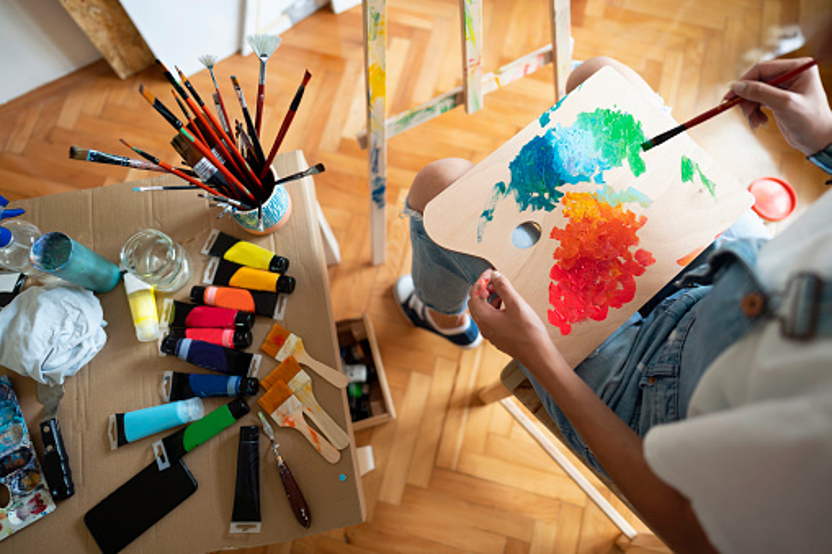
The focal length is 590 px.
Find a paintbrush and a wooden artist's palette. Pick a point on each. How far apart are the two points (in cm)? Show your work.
Paintbrush: pixel (720, 108), depth ≈ 72.2 cm
Wooden artist's palette: pixel (589, 209), depth ≈ 75.4 cm
Gap across the image ≈ 19.3 cm
Depth gap = 75.4 - 72.2 = 3.2 cm
Distance = √(gap across the image² + depth gap²) = √(19.3² + 3.2²) = 19.6 cm
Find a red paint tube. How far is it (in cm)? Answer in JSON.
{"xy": [205, 316], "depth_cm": 80.8}
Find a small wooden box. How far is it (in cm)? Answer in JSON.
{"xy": [375, 370], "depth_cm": 120.3}
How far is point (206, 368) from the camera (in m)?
0.789
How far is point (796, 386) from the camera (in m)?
0.481
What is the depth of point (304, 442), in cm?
75.9
